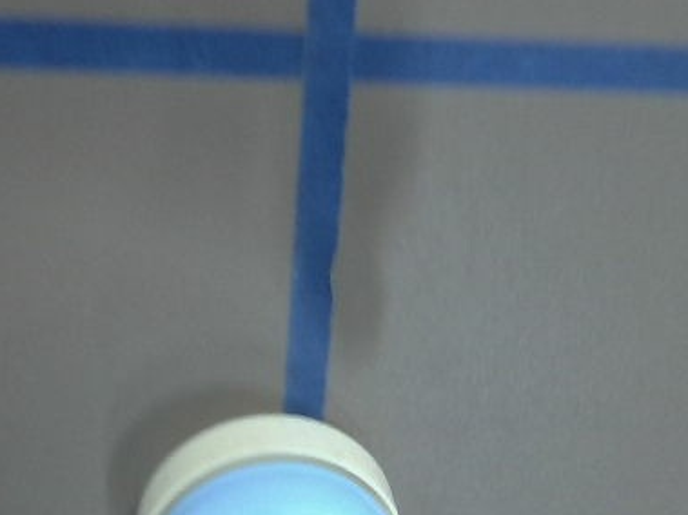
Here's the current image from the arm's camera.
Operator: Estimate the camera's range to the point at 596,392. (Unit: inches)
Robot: Approximately 8.3 in.
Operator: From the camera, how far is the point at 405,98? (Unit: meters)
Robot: 0.176 m.
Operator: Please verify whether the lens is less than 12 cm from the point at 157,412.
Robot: no
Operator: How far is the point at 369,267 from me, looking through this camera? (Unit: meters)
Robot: 0.189 m from the camera.
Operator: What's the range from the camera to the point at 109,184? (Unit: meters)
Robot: Estimated at 0.172 m.
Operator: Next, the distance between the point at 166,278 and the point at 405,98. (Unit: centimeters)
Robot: 6.4 cm or so.
